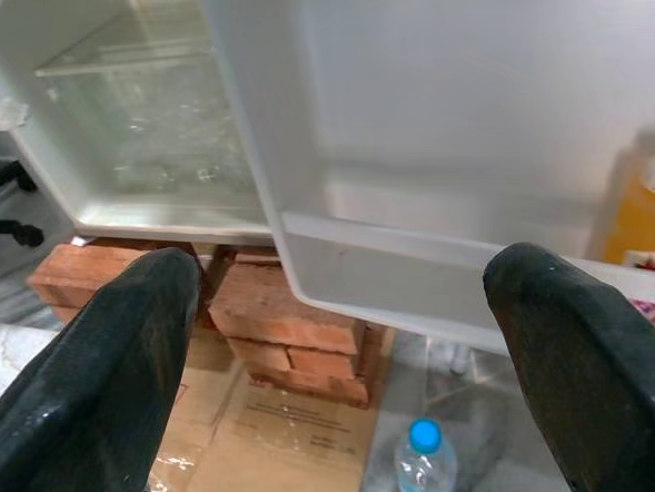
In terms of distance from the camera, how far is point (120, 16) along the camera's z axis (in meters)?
0.791

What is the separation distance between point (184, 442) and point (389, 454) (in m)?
0.329

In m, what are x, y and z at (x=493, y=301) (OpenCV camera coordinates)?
(0.037, 0.012, 0.100)

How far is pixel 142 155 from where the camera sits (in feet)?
2.397

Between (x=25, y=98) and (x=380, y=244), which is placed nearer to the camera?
(x=380, y=244)

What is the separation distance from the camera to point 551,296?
7.7 centimetres

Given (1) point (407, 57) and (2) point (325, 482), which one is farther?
(2) point (325, 482)

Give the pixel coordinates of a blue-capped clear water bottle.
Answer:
(425, 463)

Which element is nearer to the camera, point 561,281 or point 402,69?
point 561,281

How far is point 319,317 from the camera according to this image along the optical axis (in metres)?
0.608

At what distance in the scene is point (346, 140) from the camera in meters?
0.426

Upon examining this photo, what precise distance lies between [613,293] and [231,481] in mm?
716

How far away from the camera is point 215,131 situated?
25.80 inches

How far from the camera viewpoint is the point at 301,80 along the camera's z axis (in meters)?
0.391

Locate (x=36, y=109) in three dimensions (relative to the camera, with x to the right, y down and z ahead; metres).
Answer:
(-0.433, -0.202, 0.651)

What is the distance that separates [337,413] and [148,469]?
2.255 ft

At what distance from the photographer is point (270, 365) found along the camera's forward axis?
71.6 centimetres
